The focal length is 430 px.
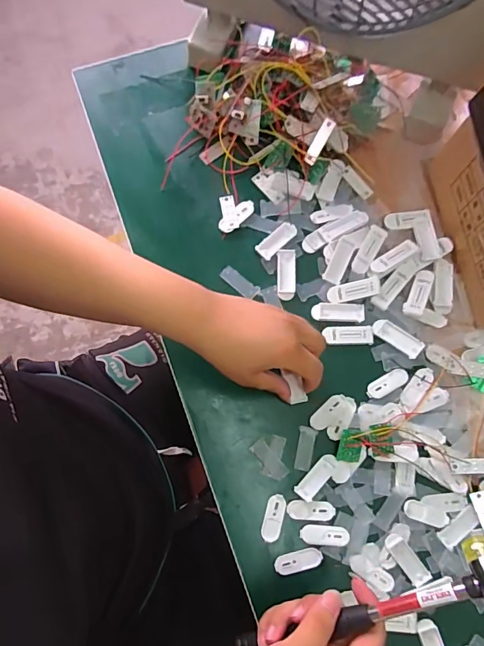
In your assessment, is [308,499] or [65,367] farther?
[65,367]

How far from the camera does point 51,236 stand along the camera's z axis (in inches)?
15.28

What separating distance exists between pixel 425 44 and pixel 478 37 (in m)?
0.05

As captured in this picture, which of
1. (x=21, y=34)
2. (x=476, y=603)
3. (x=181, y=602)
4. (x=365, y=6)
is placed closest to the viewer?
(x=476, y=603)

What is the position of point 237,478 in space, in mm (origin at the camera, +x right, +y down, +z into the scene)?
(-7, 180, 438)

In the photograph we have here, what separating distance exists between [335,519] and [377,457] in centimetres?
8.1

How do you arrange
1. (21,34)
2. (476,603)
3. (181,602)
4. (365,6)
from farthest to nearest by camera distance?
(21,34) → (365,6) → (181,602) → (476,603)

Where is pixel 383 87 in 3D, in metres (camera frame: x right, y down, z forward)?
(0.165, -0.261, 0.621)

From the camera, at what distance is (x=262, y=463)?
444 millimetres

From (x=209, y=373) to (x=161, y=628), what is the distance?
342 mm

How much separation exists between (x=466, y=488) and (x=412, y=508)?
2.48 inches

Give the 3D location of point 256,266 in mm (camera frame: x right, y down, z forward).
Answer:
(12, -49, 534)

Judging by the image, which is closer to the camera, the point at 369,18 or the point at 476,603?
the point at 476,603

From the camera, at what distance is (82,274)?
15.74 inches

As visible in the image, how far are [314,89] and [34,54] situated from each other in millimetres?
1484

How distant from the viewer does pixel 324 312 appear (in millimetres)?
514

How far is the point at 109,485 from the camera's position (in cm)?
40.0

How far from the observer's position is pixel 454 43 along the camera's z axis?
1.807 feet

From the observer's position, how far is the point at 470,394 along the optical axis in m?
0.48

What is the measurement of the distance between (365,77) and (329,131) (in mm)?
115

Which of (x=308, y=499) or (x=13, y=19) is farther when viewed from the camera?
(x=13, y=19)

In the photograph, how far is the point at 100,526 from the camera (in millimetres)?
372

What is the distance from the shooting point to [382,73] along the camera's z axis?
0.63 meters
